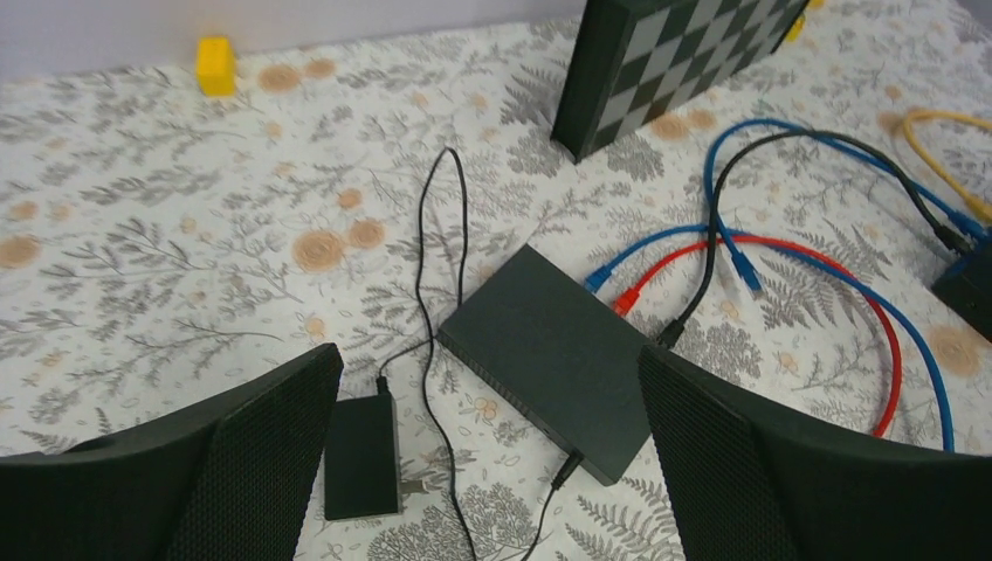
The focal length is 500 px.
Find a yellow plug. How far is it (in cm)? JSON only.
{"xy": [215, 53], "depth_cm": 46.1}
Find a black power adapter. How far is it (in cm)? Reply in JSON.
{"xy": [962, 286], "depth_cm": 42.5}
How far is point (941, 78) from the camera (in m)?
0.59
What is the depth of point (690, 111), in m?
0.52
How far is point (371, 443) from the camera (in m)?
0.31
